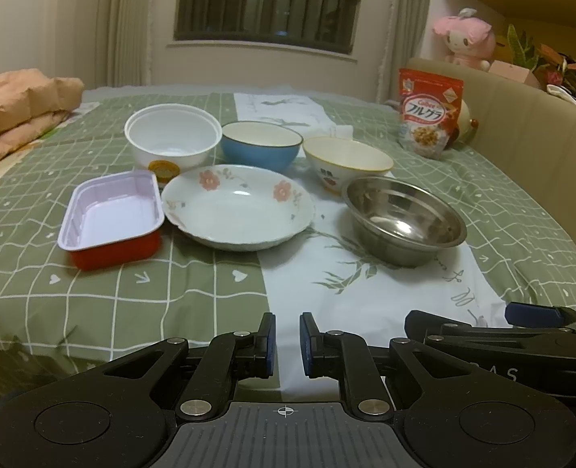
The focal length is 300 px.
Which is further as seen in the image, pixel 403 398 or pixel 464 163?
pixel 464 163

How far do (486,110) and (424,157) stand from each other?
1.316ft

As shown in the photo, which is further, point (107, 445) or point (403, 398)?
point (403, 398)

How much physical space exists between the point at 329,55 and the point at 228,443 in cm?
255.6

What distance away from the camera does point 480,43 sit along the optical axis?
1.049 meters

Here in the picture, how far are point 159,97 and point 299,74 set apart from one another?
4.929 ft

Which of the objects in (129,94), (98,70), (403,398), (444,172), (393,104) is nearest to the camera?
(403,398)

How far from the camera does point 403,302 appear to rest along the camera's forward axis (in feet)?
0.957

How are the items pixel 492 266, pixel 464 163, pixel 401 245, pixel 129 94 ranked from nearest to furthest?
pixel 401 245, pixel 492 266, pixel 464 163, pixel 129 94

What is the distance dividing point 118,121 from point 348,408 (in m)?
0.891

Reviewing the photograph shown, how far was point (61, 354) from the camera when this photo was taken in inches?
7.65

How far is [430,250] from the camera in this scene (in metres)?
0.305

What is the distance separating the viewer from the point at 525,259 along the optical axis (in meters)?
0.382

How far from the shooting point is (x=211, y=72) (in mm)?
2057

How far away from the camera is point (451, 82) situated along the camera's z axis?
2.176ft

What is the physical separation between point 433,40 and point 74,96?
5.761 ft

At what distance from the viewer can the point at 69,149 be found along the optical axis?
1.726 ft

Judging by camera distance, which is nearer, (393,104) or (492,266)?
(492,266)

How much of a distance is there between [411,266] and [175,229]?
0.931ft

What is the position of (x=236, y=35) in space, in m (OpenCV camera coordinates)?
(-0.394, -1.557, 1.976)

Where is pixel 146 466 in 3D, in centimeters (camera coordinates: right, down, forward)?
(-2.5, 4.1, 3.7)

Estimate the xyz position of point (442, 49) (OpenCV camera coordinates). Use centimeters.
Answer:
(89.0, -106.6, 133.2)

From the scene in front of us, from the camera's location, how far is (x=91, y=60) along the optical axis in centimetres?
161.1
